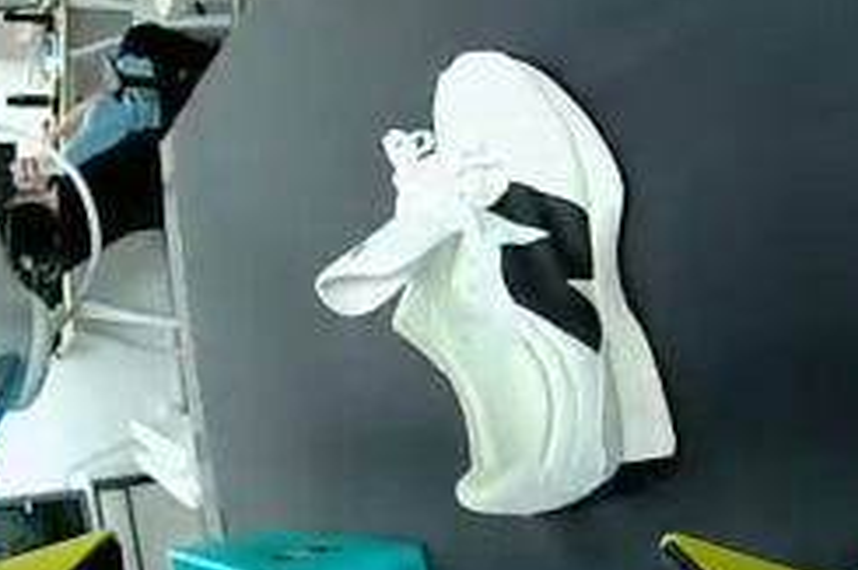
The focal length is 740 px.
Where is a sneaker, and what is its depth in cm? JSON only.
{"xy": [495, 250], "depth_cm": 39.3}
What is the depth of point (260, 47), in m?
0.883
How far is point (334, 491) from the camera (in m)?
0.748
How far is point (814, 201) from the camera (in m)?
0.318
